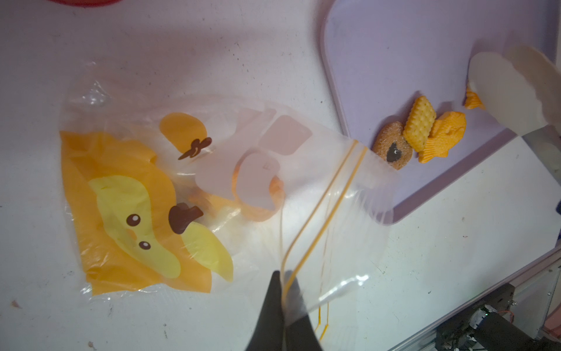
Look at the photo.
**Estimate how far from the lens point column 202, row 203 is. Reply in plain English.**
The distance from the camera to point column 202, row 203 is 15.0 cm.

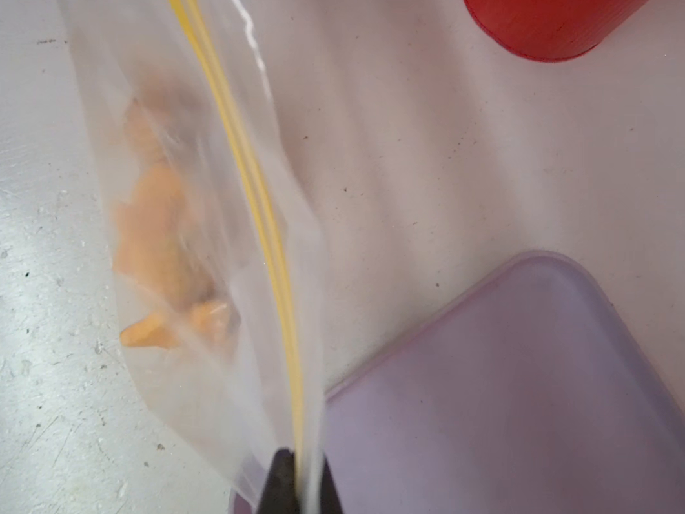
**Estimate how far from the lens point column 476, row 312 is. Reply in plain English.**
The distance from the camera to point column 476, row 312 is 25.4 cm.

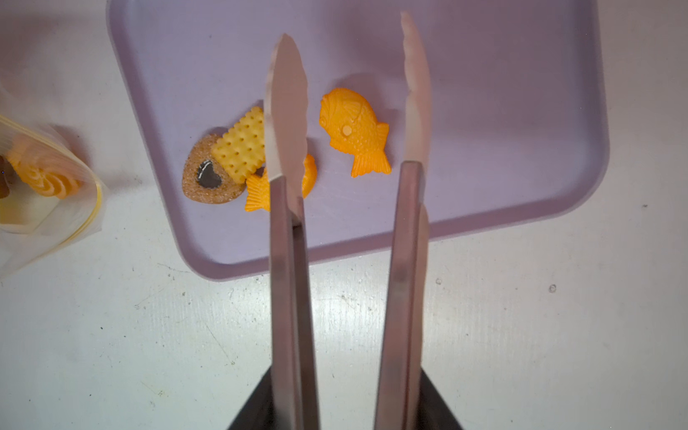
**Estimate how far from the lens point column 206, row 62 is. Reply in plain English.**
The distance from the camera to point column 206, row 62 is 22.1 cm.

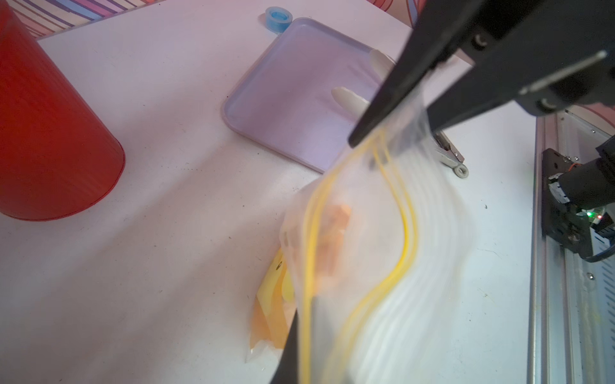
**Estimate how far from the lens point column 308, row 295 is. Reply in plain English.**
The distance from the camera to point column 308, row 295 is 9.0 cm.

